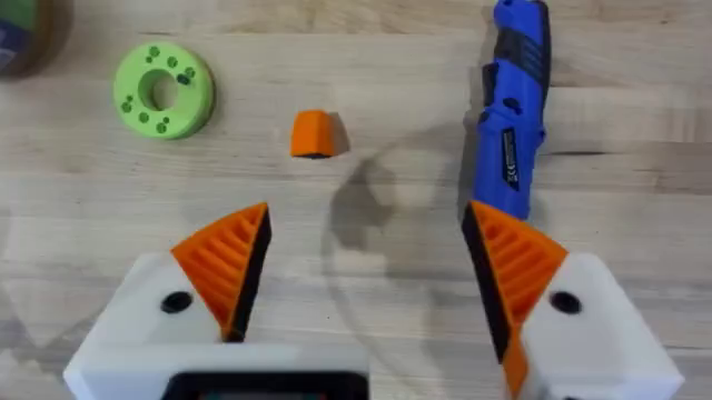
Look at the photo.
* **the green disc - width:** 9cm.
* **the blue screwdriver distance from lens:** 33cm.
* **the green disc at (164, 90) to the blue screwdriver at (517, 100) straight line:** 32cm.
